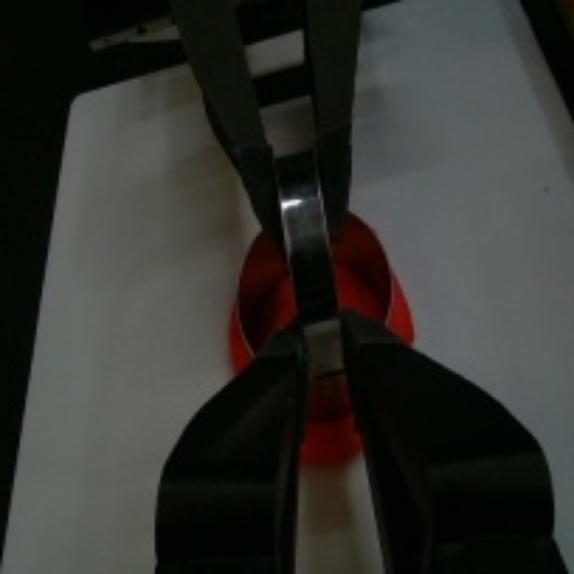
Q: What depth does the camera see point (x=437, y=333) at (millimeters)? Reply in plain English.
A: The z-distance from the camera to point (x=437, y=333) is 175 mm.
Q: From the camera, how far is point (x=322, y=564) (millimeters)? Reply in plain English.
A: Measured from the camera, point (x=322, y=564) is 152 mm away.
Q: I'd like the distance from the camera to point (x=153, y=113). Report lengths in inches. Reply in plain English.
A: Measured from the camera, point (x=153, y=113) is 9.9 in away.
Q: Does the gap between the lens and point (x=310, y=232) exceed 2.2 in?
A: Yes
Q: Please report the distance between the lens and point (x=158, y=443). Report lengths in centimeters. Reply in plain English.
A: The camera sees point (x=158, y=443) at a depth of 17.9 cm.
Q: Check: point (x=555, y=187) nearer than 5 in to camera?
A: No
